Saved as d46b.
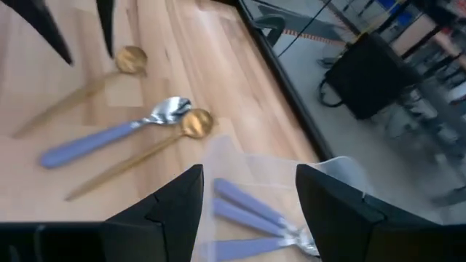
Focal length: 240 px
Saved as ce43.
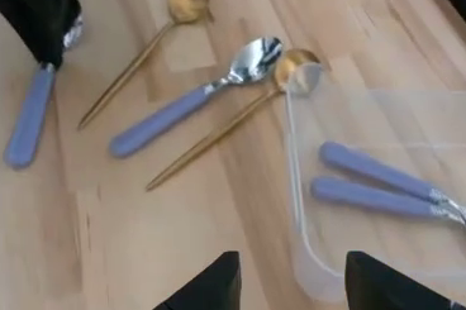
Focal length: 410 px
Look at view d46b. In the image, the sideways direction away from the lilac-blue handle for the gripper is right.
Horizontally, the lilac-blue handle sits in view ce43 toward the right.
